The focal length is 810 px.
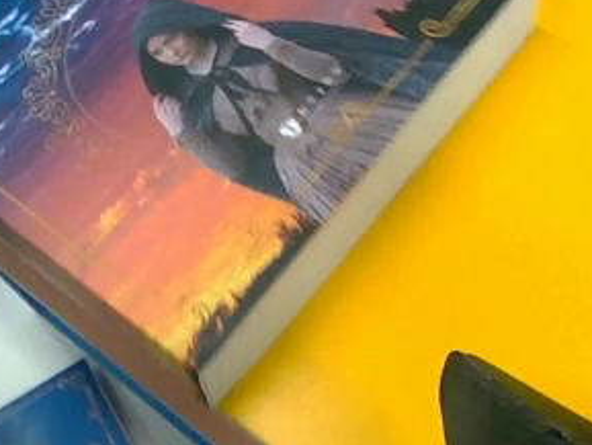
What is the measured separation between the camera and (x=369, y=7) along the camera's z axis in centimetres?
21.8

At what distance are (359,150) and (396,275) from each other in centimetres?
3.6

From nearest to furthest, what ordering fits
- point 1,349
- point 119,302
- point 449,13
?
point 119,302 → point 449,13 → point 1,349

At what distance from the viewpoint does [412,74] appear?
8.15 inches

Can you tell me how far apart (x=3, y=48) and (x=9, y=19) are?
0.01 m

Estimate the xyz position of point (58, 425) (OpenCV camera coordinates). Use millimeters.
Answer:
(-139, 119, 459)

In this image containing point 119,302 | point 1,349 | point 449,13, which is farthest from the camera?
point 1,349

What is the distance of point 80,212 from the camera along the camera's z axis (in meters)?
0.20

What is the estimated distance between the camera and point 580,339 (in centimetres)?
20.2

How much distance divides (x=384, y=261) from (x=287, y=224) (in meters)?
0.04

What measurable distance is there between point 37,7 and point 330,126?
0.316 feet

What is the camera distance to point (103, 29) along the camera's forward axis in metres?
0.23

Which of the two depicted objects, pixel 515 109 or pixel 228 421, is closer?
pixel 228 421

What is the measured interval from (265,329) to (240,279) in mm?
17

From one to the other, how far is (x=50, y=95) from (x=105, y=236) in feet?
0.16

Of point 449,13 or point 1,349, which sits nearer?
point 449,13

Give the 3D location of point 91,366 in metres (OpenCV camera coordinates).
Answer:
(-0.127, 0.089, 0.491)

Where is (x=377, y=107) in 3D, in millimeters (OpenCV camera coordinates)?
(20, -28, 204)

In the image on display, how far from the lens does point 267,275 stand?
0.19 m

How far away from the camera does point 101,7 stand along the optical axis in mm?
230

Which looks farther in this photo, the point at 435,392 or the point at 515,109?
the point at 515,109

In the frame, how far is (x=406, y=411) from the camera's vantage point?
7.80 inches

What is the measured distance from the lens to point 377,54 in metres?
0.21
